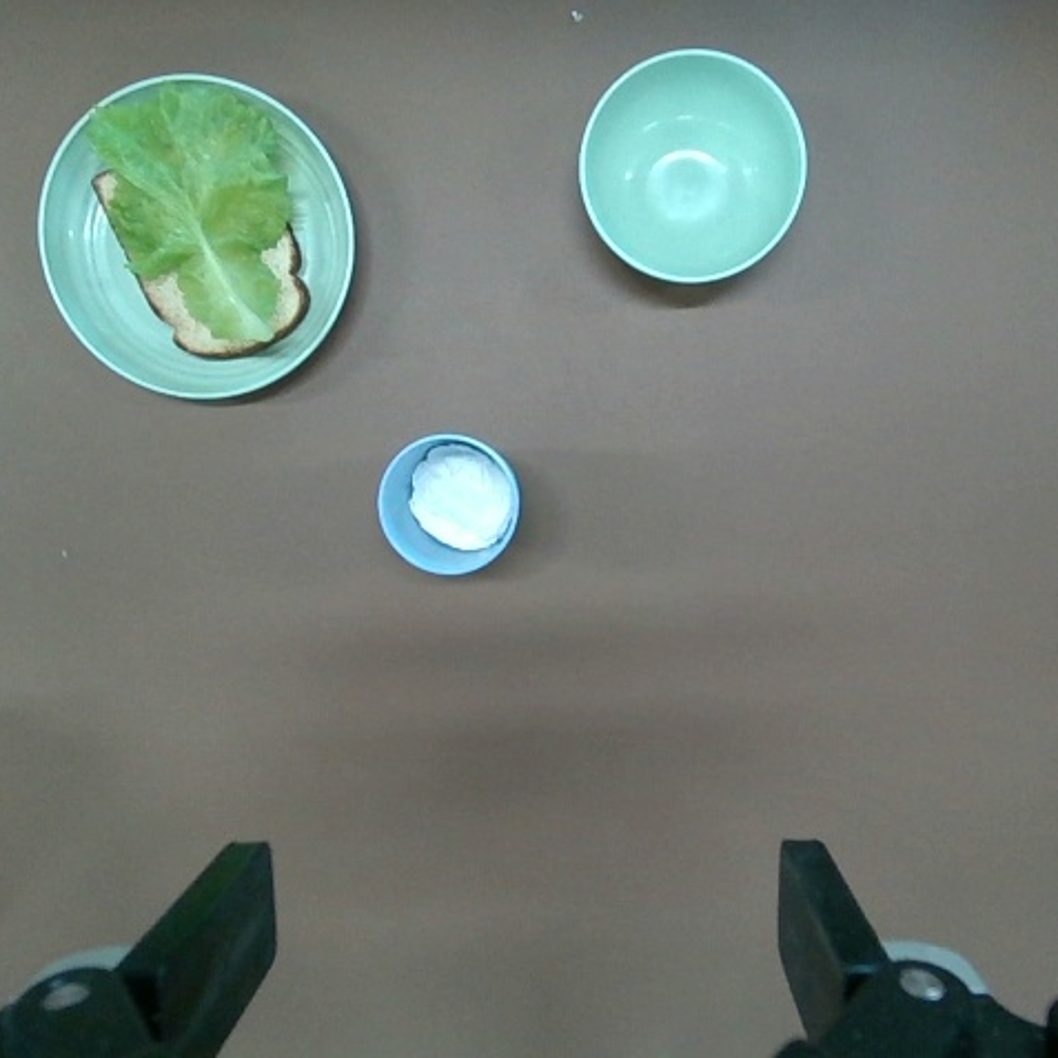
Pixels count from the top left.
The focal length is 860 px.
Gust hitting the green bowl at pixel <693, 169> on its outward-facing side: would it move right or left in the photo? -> Left
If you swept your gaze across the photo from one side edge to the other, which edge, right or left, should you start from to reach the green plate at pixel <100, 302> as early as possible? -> Left
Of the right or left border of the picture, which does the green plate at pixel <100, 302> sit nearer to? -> Left
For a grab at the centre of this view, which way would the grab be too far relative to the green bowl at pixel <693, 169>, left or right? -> Left
